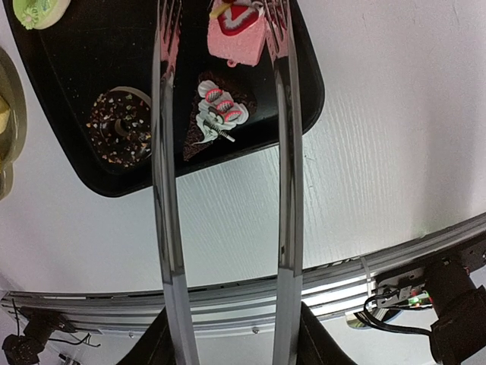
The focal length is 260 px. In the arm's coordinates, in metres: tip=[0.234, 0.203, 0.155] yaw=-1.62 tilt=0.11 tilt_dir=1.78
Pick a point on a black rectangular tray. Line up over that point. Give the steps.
Black rectangular tray: at (96, 51)
Where the gripper would land: (253, 157)
Gap right in the image ≈ -0.141 m
Gap up in the image ≈ 0.106 m
Image right, in the arm's axes = (cos(yaw), sin(yaw)) = (cos(-1.62), sin(-1.62)) = (-0.049, -0.999)
Image up, in the arm's axes = (-sin(yaw), cos(yaw)) = (0.999, -0.049)
Move = gap right · image right + gap up · image up = -0.141 · (-0.049, -0.999) + 0.106 · (0.999, -0.049) = (0.113, 0.136) m
Target = tip + move = (0.234, 0.203) + (0.113, 0.136) = (0.347, 0.339) m
Distance to move = √(0.113² + 0.136²) = 0.177 m
Lined up before the move (within 0.02 m)? 0.177 ≥ 0.02, so no
